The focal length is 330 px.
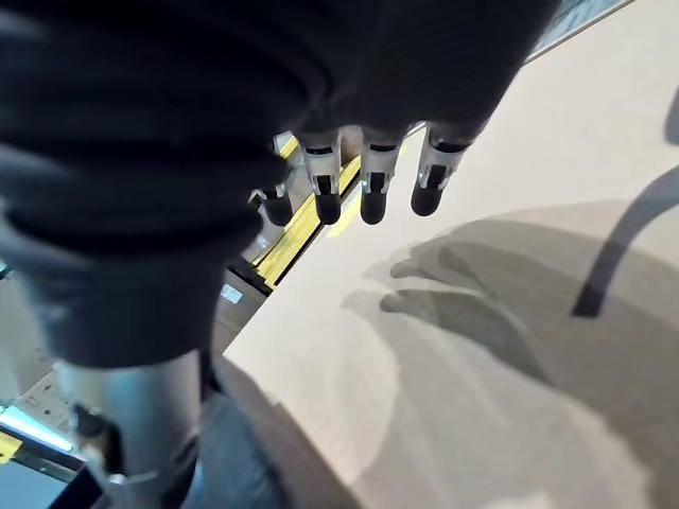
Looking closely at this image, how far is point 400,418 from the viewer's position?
0.108 m

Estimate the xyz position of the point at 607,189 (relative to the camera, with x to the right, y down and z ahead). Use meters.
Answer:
(0.092, -0.026, 0.107)

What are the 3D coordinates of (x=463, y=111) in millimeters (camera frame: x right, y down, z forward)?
(32, -36, 77)

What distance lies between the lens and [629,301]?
0.081 m

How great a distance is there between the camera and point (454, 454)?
3.42 inches

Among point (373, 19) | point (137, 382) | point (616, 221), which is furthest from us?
point (616, 221)

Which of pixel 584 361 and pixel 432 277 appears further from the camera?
pixel 432 277

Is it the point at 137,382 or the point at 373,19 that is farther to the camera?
the point at 137,382

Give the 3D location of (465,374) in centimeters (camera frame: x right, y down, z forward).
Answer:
(4.3, 3.1, 10.1)

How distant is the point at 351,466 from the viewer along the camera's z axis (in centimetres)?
10.9

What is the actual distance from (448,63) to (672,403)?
77mm

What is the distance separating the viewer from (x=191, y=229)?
0.062 m

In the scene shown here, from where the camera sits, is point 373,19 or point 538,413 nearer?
point 373,19

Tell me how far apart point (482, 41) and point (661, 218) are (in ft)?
0.236

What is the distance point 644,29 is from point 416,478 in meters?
0.227

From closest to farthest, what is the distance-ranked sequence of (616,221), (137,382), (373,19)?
(373,19)
(137,382)
(616,221)

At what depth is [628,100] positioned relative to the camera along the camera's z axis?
0.128 m

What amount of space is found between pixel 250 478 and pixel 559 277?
12.1 centimetres

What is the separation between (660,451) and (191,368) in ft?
0.305

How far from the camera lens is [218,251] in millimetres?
67

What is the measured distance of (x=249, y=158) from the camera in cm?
6.2

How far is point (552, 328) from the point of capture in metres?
0.091

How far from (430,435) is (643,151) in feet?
0.371
